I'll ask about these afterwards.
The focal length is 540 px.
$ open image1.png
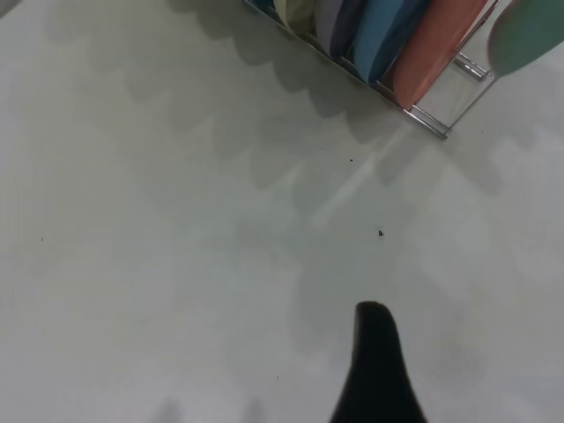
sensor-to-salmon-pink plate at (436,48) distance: 34.8 cm
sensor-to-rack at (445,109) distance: 49.8 cm
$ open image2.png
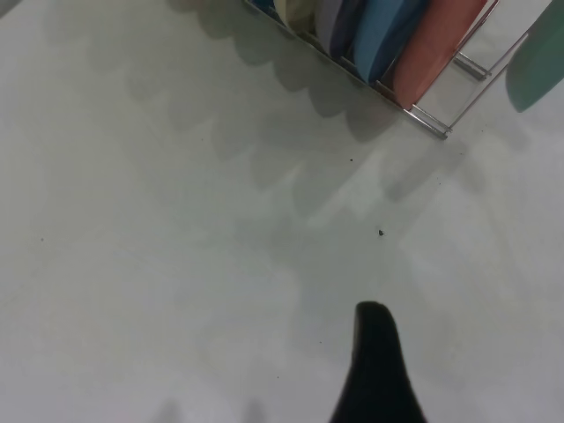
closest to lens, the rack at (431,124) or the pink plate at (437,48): The pink plate
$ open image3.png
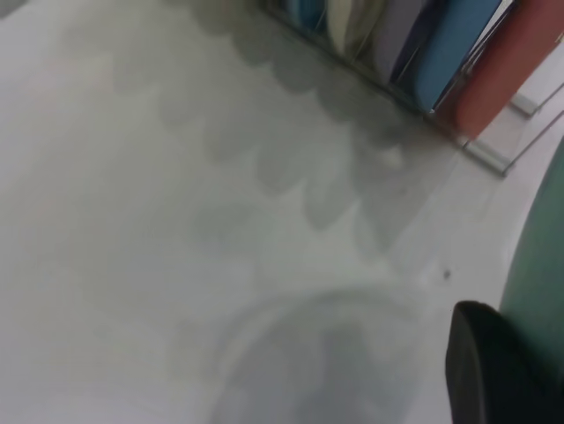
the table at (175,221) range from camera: 31.9 cm
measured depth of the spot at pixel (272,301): 31.3 cm
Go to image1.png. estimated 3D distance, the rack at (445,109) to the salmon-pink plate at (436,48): 15.8 cm
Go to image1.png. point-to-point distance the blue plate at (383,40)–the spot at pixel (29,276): 27.0 cm
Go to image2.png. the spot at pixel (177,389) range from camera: 35.0 cm
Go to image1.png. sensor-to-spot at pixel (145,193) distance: 39.4 cm
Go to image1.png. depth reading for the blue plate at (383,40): 33.4 cm
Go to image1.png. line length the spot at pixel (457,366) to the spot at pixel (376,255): 10.0 cm
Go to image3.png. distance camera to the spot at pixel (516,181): 43.7 cm
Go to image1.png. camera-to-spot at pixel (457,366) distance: 40.5 cm
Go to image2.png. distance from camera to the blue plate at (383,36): 33.1 cm
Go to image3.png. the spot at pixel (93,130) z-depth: 33.3 cm
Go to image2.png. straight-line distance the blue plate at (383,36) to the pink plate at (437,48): 4.0 cm
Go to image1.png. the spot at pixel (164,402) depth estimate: 34.5 cm
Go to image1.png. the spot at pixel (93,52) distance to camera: 42.5 cm
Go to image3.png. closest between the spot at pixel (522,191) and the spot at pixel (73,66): The spot at pixel (73,66)
